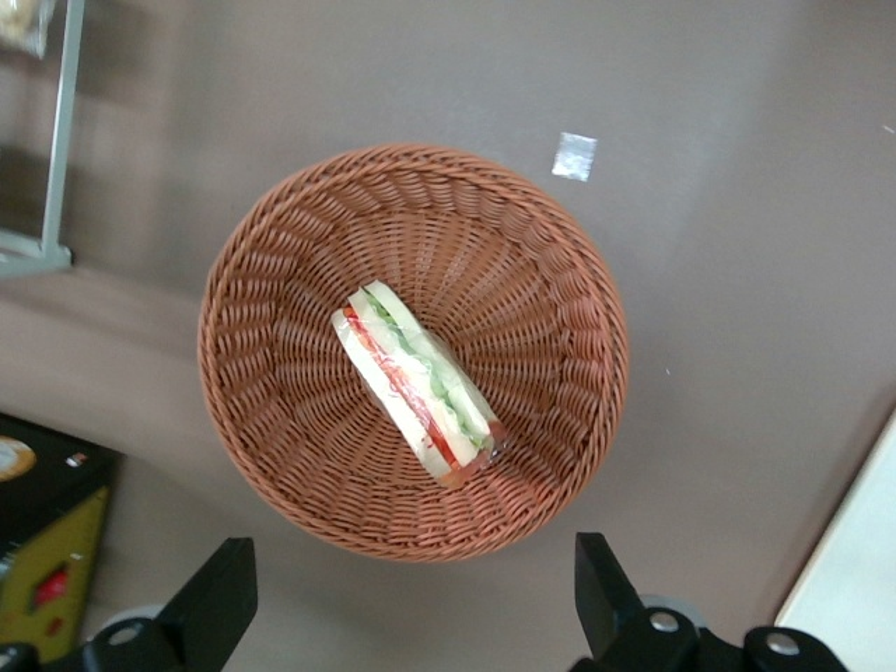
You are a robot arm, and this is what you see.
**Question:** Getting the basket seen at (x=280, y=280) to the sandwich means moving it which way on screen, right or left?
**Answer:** Right

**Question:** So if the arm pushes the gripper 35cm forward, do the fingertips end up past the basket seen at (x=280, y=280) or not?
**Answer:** Yep

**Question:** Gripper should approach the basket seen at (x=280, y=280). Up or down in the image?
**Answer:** Up

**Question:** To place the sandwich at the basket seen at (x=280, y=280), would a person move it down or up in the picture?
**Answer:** Up

